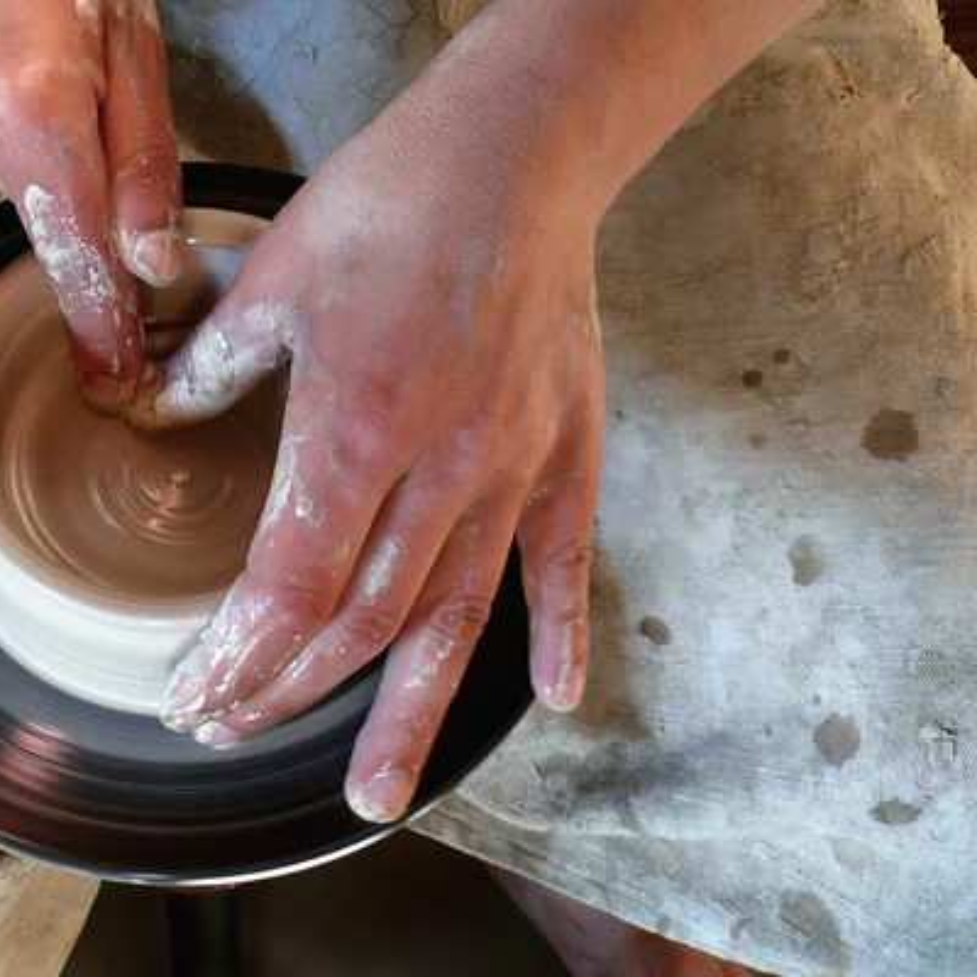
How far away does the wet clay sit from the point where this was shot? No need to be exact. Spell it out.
Fifty-five centimetres.
